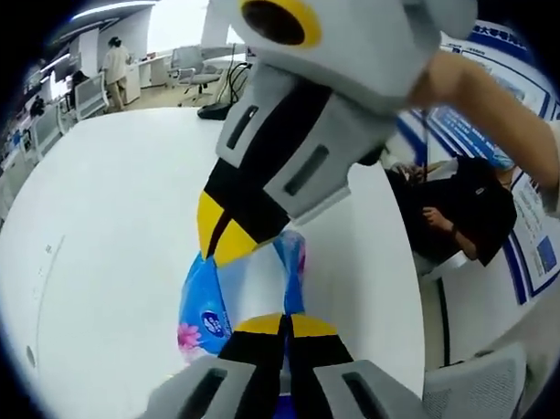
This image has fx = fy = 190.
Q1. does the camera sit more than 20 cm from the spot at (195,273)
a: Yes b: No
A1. b

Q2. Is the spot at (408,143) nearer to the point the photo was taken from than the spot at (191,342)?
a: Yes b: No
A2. b

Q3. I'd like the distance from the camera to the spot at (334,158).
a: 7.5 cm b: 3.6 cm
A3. a

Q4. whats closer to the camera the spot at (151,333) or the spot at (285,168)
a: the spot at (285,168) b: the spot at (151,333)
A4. a

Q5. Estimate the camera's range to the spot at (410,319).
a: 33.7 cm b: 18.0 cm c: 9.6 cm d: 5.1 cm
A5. b

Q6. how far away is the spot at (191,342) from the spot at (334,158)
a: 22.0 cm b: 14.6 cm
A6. b

